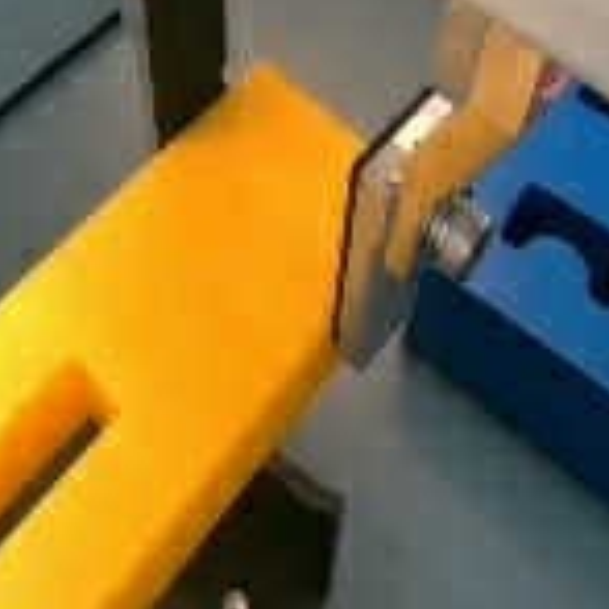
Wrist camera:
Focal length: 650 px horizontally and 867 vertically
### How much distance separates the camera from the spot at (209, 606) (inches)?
approximately 10 inches

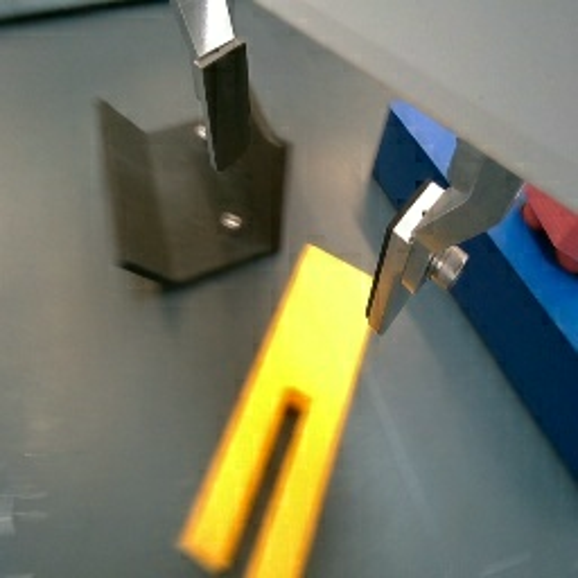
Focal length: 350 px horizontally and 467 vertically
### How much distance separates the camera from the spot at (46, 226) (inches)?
approximately 10 inches

